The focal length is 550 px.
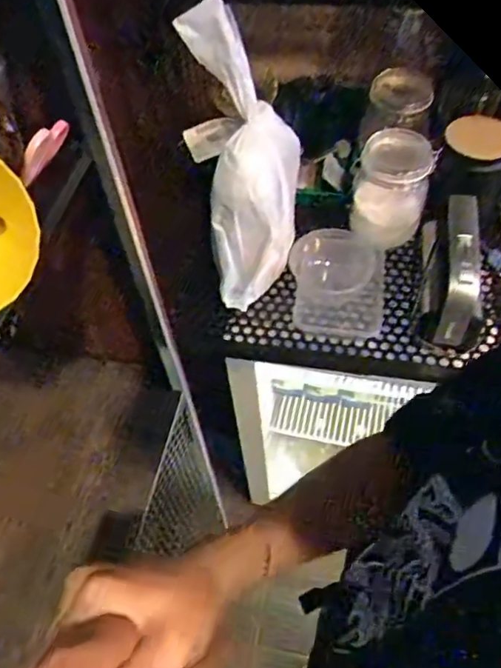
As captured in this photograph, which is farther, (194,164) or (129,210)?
(194,164)

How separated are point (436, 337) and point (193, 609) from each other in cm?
52.7

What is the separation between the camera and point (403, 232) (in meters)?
0.856

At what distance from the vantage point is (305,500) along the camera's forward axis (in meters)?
0.546

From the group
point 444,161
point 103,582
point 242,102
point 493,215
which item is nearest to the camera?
point 103,582

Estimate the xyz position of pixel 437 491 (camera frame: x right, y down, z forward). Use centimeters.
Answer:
(13.5, 11.3, 39.8)

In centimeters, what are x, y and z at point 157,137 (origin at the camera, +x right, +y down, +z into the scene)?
(-12.9, -27.2, 76.2)

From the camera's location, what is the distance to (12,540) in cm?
72.1

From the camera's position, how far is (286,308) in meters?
0.826

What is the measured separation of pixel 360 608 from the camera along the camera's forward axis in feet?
1.661

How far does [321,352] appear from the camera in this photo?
2.601ft

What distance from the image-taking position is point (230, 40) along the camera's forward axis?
61.6 centimetres

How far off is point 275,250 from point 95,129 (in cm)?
33.3

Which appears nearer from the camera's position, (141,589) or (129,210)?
(141,589)

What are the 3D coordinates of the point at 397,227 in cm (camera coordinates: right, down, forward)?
(22.5, -16.3, 84.5)

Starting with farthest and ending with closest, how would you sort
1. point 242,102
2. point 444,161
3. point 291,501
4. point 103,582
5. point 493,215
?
point 493,215, point 444,161, point 242,102, point 291,501, point 103,582

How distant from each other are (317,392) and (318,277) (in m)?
0.516

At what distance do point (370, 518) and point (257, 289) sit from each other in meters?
0.388

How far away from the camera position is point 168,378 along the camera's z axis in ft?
2.547

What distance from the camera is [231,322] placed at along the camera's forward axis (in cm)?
84.9

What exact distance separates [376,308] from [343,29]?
0.469 m

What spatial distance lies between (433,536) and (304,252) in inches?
18.70

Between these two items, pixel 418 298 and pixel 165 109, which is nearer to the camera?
pixel 165 109
